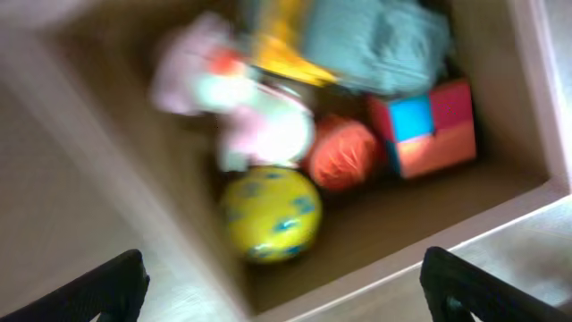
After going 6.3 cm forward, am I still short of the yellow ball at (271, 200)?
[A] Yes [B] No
A
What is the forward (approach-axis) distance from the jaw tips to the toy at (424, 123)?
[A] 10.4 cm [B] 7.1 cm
A
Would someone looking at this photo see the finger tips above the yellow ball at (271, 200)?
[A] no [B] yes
A
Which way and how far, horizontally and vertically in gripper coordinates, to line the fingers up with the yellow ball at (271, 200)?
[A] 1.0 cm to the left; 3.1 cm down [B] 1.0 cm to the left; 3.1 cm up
A
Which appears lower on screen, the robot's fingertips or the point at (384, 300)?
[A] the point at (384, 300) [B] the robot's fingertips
A
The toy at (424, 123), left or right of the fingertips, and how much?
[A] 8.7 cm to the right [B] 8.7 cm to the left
A
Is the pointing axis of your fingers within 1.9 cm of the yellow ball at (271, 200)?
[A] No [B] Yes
A
